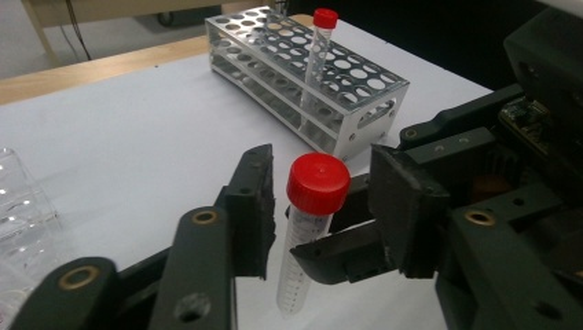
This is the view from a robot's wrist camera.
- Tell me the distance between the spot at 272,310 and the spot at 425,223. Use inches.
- approx 6.6 in
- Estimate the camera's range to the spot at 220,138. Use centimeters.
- About 32.9 cm from the camera.
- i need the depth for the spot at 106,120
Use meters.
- About 0.331 m.
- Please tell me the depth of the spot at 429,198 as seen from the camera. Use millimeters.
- Roughly 70 mm from the viewpoint.
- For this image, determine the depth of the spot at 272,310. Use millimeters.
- 209 mm, roughly.
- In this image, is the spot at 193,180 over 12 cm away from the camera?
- yes
